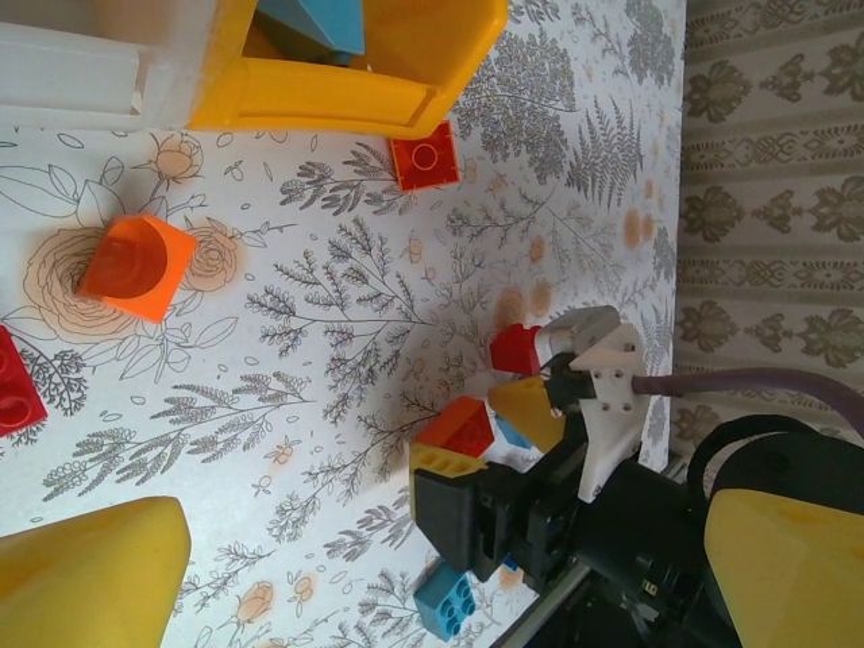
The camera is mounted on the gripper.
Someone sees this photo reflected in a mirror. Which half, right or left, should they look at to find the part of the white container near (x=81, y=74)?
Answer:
right
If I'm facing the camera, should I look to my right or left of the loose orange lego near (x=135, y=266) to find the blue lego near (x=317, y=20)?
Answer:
left
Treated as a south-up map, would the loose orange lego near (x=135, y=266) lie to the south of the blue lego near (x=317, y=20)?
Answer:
no
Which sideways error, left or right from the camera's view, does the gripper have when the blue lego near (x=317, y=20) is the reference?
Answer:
right
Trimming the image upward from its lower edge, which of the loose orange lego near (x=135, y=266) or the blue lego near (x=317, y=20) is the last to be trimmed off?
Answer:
the blue lego
